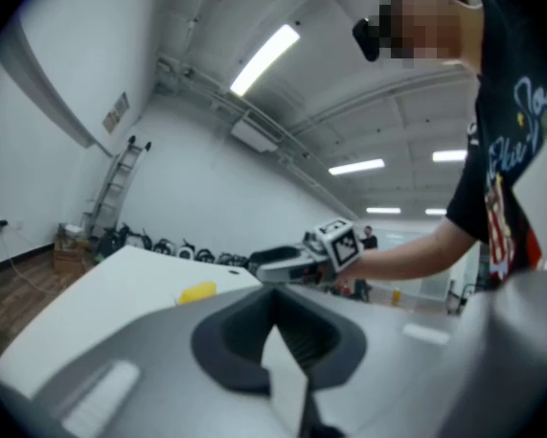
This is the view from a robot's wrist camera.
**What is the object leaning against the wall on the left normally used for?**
It is a ladder, used for climbing up to reach high places.

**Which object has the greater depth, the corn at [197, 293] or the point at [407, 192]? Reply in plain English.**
It would be the point at [407, 192].

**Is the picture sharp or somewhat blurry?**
Somewhat blurry

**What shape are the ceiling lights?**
They are long, narrow rectangles.

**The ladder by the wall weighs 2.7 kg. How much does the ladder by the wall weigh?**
2.7 kg

